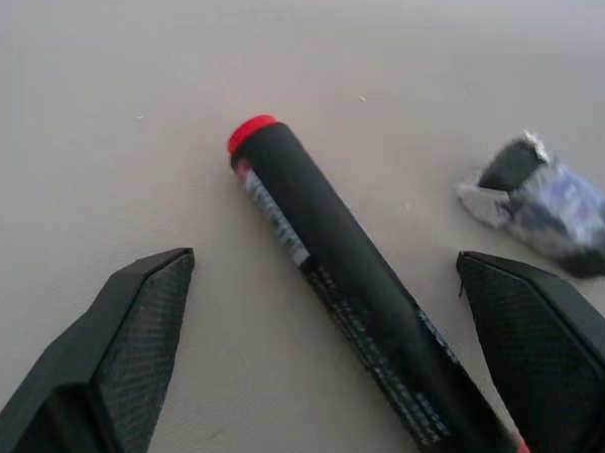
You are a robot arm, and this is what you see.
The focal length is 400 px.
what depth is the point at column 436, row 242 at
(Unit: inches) 4.2in from the camera.
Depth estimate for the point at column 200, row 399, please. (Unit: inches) 3.4in, roughly.
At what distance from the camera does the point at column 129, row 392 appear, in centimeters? About 6.3cm from the camera.
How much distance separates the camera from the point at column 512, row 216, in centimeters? The point at column 512, row 216 sits about 10.3cm away.
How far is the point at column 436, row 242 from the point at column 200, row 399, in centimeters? Approximately 7.0cm.
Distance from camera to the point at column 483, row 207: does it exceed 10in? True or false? False
